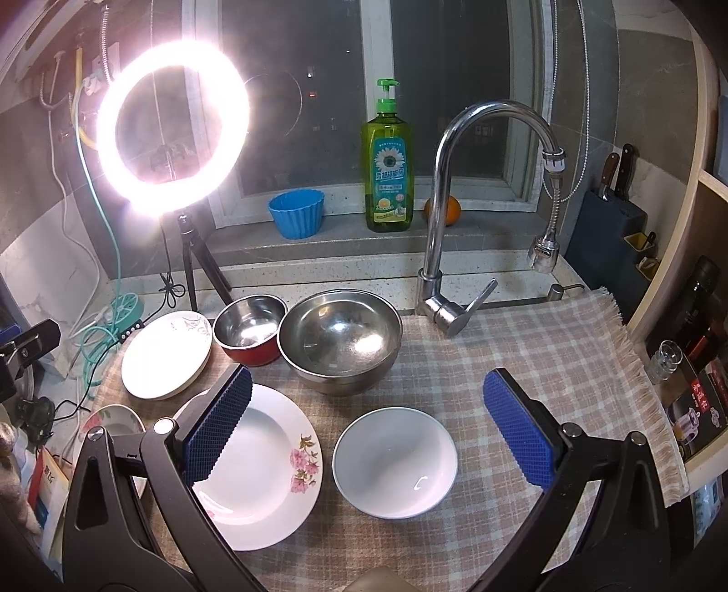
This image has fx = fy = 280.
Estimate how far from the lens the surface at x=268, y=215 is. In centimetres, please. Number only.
60.7
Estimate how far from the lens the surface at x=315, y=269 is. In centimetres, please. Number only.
55.2
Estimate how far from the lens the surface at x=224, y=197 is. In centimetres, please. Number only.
57.0
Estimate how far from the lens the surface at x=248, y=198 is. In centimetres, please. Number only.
58.3
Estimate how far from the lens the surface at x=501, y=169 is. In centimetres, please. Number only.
62.7
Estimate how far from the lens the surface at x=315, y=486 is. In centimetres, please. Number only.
22.1
